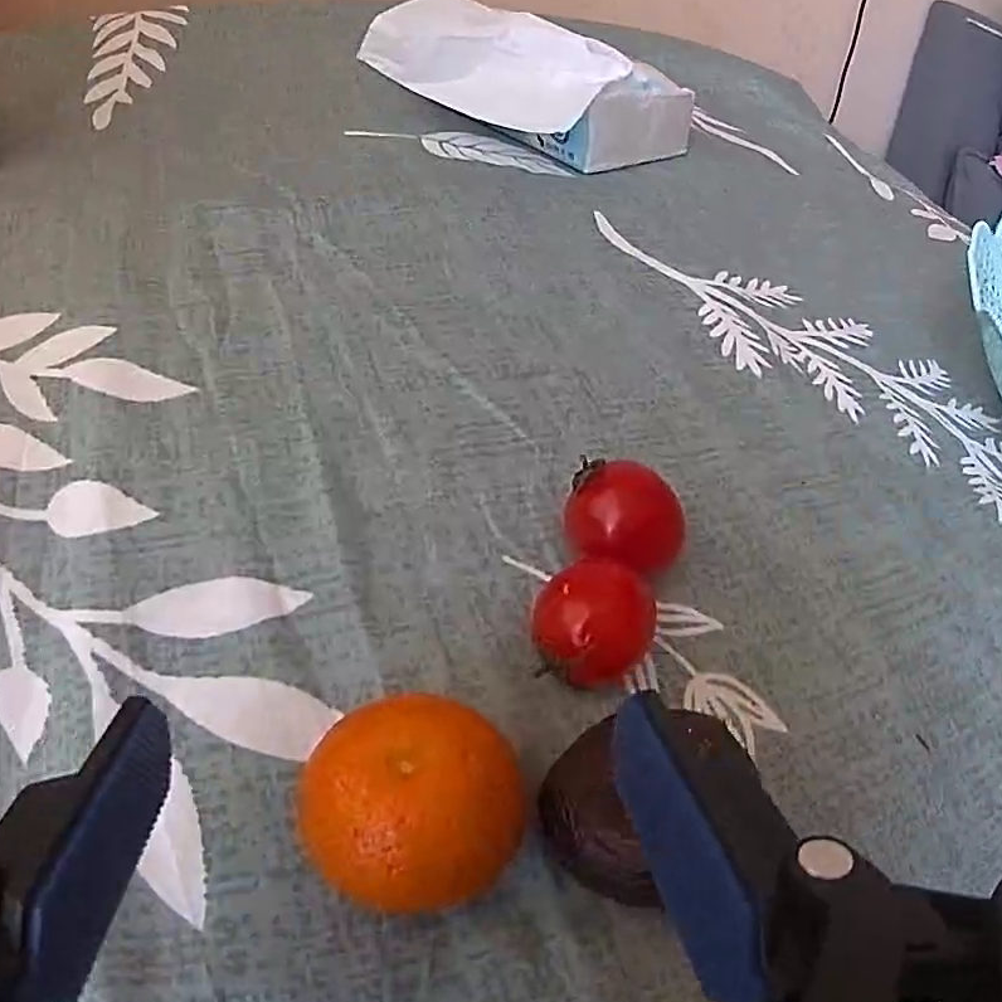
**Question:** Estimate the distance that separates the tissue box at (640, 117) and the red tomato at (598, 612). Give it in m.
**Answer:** about 0.296 meters

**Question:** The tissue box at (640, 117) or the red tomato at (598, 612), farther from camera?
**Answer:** the tissue box

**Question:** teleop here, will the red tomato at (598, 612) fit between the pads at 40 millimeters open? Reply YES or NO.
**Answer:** YES

